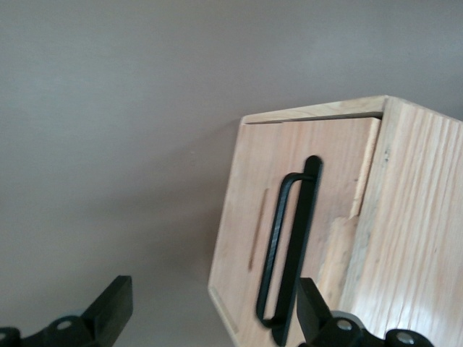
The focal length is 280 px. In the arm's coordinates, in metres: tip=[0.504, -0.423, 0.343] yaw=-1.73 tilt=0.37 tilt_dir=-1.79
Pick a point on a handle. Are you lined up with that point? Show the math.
Handle: pixel (278, 323)
Where the gripper would land: (152, 173)
Error right in the picture ~ 0.080 m
Error up in the picture ~ -0.104 m
Picture right, in the arm's axes = (cos(yaw), sin(yaw)) = (cos(-1.73), sin(-1.73)) = (-0.159, -0.987)
Picture up, in the arm's axes = (-sin(yaw), cos(yaw)) = (0.987, -0.159)
Move = error right * picture right + error up * picture up = 0.080 * (-0.159, -0.987) + (-0.104) * (0.987, -0.159) = (-0.115, -0.062) m
Target = tip + move = (0.504, -0.423) + (-0.115, -0.062) = (0.389, -0.485) m
Length of the move = sqrt((-0.115)**2 + (-0.062)**2) = 0.131 m
Lined up (within 0.02 m)? 0.131 >= 0.02, so no
